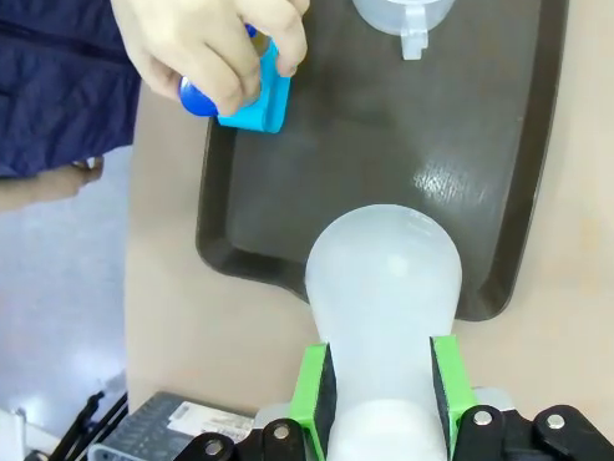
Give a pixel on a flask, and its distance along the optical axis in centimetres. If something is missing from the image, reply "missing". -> [384, 313], 16.4 centimeters
